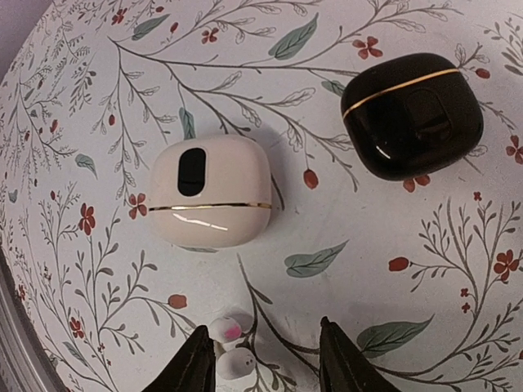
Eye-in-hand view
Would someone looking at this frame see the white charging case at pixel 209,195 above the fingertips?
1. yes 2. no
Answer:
1. yes
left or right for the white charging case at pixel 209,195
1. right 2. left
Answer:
2. left
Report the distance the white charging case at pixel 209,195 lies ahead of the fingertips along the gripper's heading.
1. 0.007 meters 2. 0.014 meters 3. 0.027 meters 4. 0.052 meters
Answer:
3. 0.027 meters
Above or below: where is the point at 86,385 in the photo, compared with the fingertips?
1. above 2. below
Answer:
2. below
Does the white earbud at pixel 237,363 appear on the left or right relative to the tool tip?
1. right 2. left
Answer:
2. left
